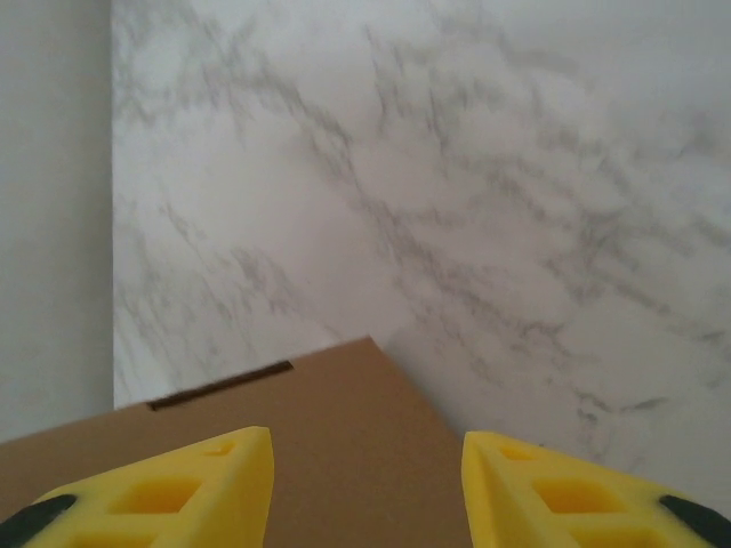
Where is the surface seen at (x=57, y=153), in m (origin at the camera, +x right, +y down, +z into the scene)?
(-0.370, -0.149, 0.535)

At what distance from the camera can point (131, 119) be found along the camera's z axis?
0.46 metres

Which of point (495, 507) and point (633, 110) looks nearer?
point (495, 507)

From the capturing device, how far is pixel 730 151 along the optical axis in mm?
130

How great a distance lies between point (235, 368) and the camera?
354mm

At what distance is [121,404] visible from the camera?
584mm

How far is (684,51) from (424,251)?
118 millimetres

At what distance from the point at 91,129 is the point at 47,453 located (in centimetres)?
53.9

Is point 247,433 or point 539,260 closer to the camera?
point 247,433

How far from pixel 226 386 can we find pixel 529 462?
0.13m

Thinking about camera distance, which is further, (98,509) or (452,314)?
(452,314)

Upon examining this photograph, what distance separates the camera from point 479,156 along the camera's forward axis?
18.8 cm

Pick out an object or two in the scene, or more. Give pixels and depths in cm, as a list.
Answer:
- pale wall [51,206]: 54.3 cm

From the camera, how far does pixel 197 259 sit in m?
0.38

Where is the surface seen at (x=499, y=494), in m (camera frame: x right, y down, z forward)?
(0.021, 0.033, 0.069)

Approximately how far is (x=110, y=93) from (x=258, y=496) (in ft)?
2.02

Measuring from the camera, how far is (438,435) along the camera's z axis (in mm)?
170

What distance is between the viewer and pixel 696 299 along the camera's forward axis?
0.14 metres
